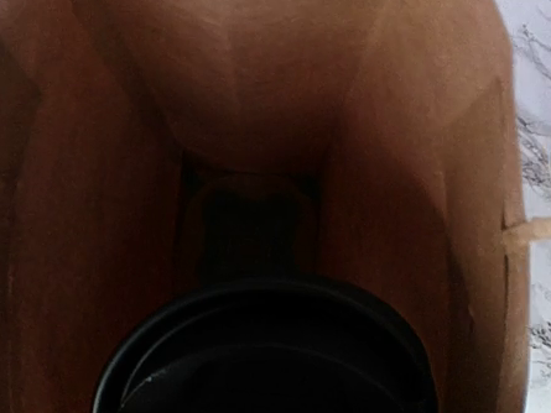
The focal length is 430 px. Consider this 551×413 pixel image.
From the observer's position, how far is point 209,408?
74 mm

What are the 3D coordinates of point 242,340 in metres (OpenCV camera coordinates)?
(-0.006, 0.024, 0.075)

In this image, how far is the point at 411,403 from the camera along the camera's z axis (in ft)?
0.254

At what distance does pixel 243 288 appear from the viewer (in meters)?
0.084

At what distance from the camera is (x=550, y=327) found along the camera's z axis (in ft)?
1.109

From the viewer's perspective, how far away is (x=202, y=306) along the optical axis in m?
0.085

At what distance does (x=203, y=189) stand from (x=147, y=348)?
0.251 m

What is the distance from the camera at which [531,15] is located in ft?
1.327

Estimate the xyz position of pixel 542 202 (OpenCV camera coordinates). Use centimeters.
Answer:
(26.2, -0.6, 36.3)

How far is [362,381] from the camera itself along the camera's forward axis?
0.241 ft

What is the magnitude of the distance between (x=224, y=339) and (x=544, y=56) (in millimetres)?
482

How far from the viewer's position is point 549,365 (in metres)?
0.330

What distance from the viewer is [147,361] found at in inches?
3.20

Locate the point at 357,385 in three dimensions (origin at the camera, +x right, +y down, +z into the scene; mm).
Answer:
(15, 33, 73)
